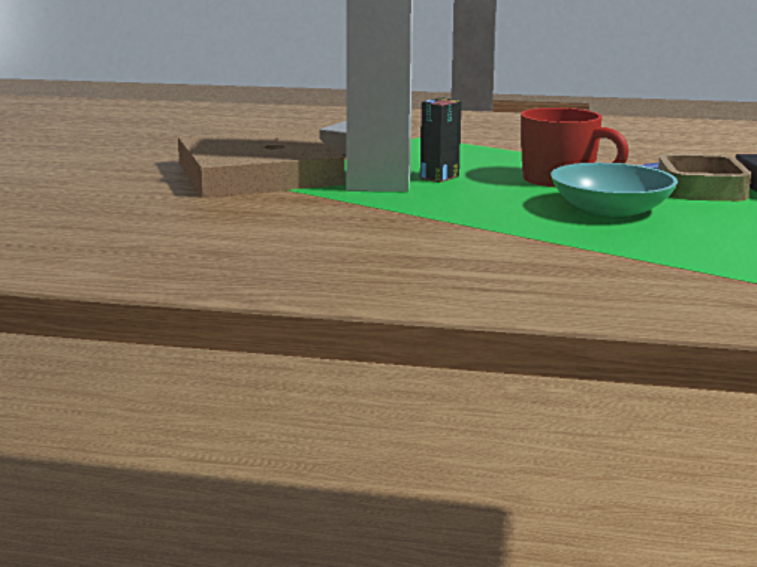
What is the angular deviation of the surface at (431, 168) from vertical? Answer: 0 deg.
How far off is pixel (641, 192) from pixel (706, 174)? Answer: 111 mm.
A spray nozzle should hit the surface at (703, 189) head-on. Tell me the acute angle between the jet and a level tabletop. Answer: 0 deg.
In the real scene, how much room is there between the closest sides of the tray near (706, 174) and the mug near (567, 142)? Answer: 36 mm.
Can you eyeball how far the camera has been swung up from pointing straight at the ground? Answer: 69 deg.
